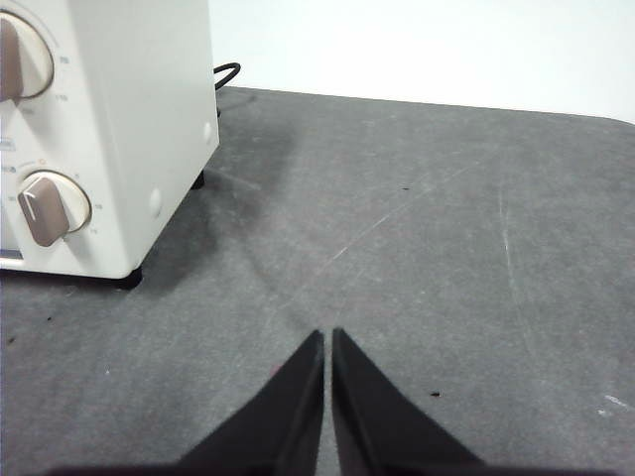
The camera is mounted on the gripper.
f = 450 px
Measured from the camera, is the surface at column 27, row 89 farther than the surface at column 466, row 206?
=> No
In this image, is the surface at column 41, row 244 over 10 cm away from the camera?
=> Yes
Is the surface at column 590, row 216 nearer the camera than the surface at column 437, row 306, or is it the reverse?
=> Looks like the surface at column 437, row 306.
what is distance of the surface at column 7, row 120 to the camera
=> 21.3 cm or so.
Estimate the camera's range to the surface at column 366, row 198.
=> It's about 42.4 cm away.
what's the real distance the surface at column 366, row 198 to the surface at column 7, row 120
=> It comes to 28.5 cm.
Could you work out the distance between the surface at column 41, row 244 and the surface at column 437, row 306?
=> Roughly 24.0 cm in a straight line.
